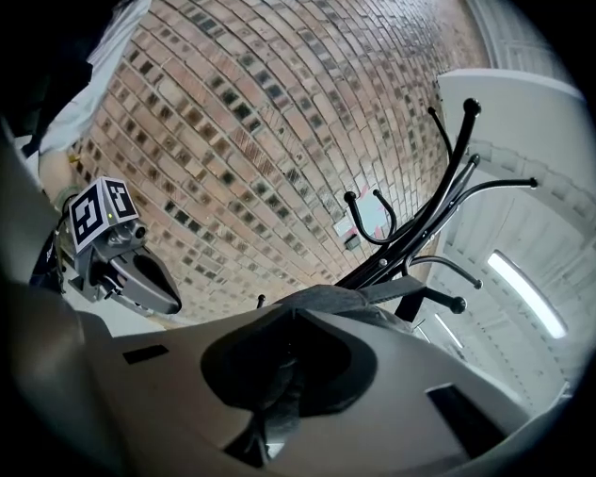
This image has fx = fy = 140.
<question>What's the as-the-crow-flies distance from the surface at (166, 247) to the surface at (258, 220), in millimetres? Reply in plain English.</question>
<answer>From the surface at (166, 247) to the surface at (258, 220) it is 438 millimetres.</answer>
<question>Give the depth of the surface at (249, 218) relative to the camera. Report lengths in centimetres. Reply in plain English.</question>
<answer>The surface at (249, 218) appears at a camera distance of 54.6 centimetres.</answer>
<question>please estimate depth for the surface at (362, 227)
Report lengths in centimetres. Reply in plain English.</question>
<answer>Looking through the camera, the surface at (362, 227) is about 23.1 centimetres away.</answer>
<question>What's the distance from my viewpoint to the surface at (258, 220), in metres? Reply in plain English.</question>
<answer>The range from the camera to the surface at (258, 220) is 0.562 metres.</answer>
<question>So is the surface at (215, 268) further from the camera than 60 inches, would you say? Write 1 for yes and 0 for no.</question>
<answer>0</answer>
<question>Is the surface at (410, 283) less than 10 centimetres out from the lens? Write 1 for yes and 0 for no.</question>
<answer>0</answer>
